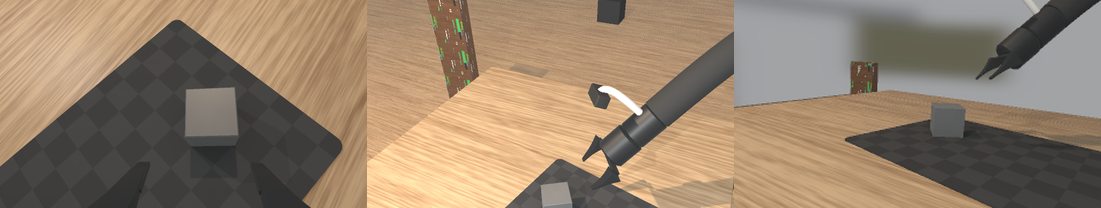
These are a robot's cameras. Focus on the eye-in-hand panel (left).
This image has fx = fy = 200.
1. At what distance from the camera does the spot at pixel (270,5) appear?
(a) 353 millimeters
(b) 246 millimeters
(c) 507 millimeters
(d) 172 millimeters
a
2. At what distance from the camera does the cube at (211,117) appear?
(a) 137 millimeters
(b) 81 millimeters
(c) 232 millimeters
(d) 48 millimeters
c
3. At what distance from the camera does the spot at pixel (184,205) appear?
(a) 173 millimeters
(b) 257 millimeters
b
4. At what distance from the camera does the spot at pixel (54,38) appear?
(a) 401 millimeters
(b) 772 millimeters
a
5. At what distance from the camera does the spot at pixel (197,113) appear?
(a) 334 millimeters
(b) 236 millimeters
b
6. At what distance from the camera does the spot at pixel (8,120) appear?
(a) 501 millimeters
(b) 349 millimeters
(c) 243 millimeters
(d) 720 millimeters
b
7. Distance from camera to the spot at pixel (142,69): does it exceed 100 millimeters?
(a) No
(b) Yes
b
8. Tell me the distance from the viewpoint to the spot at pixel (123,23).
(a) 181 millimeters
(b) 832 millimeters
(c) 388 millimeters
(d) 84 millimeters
c
